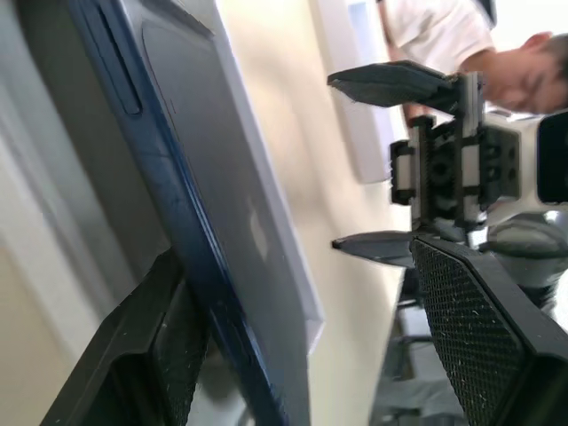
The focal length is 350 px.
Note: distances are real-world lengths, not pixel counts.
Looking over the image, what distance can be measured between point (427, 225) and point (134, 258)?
0.146 meters

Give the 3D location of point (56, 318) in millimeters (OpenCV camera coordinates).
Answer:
(-55, 25, 84)

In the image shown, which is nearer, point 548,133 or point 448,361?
point 448,361

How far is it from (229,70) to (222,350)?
137mm

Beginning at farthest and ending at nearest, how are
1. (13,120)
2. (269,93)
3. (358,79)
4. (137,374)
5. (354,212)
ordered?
(354,212)
(269,93)
(358,79)
(13,120)
(137,374)

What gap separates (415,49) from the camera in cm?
89.5

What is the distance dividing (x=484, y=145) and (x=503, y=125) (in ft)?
0.060

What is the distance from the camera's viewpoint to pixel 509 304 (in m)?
0.063

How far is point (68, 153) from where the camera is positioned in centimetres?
9.3

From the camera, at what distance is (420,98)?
0.541ft

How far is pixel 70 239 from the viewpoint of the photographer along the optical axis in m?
0.089

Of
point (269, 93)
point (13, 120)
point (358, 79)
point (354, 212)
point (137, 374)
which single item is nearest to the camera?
point (137, 374)

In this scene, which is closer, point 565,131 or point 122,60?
point 122,60

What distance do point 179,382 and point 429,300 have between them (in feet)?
0.206

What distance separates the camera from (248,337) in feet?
0.246

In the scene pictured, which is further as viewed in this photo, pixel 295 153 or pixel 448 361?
pixel 295 153

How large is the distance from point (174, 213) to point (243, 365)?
37 millimetres

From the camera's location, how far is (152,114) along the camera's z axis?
0.215 ft

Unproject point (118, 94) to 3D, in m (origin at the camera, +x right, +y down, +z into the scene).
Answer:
(-0.031, -0.022, 0.064)

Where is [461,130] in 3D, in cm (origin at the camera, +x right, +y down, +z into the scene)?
(8.6, -4.2, 16.9)

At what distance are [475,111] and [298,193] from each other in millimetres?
106

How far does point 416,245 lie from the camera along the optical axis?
3.94 inches

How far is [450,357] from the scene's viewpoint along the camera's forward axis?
0.254 ft
